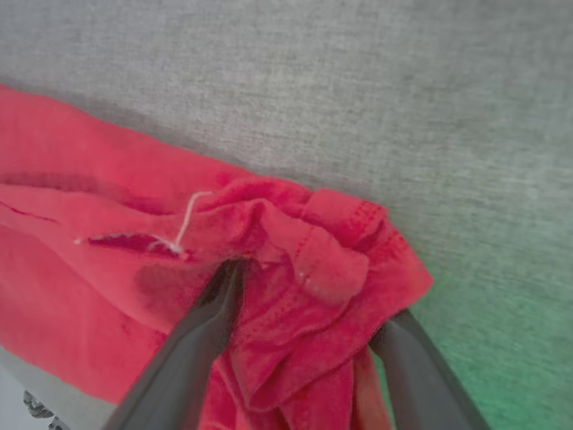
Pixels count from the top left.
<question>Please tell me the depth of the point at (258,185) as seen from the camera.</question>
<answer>9 cm</answer>
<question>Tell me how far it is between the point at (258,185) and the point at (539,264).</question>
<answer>8 cm</answer>
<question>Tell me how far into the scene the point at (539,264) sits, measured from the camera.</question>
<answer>7 cm</answer>
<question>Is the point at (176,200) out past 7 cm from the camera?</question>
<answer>Yes</answer>
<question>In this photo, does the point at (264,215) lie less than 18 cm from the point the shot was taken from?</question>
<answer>Yes</answer>
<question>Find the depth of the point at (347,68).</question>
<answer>9 cm</answer>
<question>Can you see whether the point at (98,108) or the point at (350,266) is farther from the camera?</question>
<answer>The point at (98,108)</answer>
